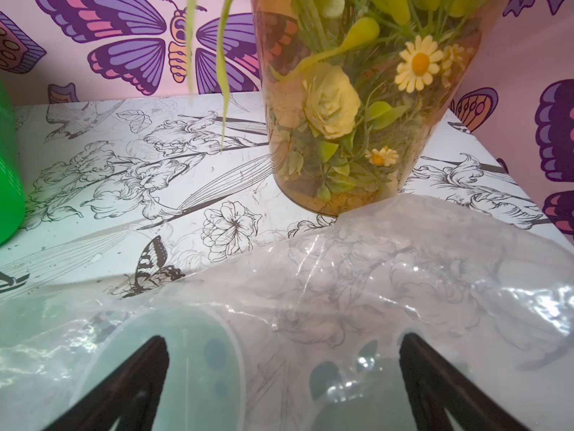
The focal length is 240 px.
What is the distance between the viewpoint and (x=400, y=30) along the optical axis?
118 millimetres

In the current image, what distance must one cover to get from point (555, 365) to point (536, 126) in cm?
23.6

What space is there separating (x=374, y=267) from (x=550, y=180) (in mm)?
230

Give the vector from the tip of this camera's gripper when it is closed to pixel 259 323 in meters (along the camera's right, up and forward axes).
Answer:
(-0.019, -0.023, 0.078)

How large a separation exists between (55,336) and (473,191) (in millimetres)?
376

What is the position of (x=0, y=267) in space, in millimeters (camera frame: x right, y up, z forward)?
(-241, -41, 198)

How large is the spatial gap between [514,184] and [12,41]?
0.656 meters

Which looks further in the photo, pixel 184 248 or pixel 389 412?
pixel 184 248

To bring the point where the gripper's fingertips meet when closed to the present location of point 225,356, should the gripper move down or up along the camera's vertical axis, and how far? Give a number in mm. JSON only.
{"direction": "down", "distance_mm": 38}

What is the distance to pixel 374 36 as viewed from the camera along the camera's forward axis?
0.120 m

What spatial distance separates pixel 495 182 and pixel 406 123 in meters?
0.172

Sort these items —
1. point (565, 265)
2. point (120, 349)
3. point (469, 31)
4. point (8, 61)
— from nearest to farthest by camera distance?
point (469, 31)
point (120, 349)
point (565, 265)
point (8, 61)

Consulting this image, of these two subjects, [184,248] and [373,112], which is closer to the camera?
[373,112]

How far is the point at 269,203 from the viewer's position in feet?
0.790

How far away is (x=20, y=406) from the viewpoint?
0.145 m

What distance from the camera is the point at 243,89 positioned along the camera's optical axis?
40.6 cm

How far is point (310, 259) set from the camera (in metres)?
0.204

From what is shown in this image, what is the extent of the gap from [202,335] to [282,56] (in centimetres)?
17.8

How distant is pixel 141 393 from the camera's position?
8.1 centimetres

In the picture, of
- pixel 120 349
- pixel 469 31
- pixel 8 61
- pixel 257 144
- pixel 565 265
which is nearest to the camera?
pixel 469 31

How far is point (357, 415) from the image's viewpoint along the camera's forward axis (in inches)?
5.68

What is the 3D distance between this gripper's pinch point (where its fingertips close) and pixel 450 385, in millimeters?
54

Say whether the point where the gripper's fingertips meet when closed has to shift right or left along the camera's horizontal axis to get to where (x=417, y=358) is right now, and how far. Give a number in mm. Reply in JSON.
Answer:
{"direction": "right", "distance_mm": 47}

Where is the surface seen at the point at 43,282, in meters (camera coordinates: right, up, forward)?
(-0.197, -0.050, 0.192)

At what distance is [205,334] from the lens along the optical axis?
0.558 ft

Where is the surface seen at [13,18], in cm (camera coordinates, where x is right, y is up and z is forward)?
(-36.6, 24.5, 31.1)

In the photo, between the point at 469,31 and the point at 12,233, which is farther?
the point at 12,233
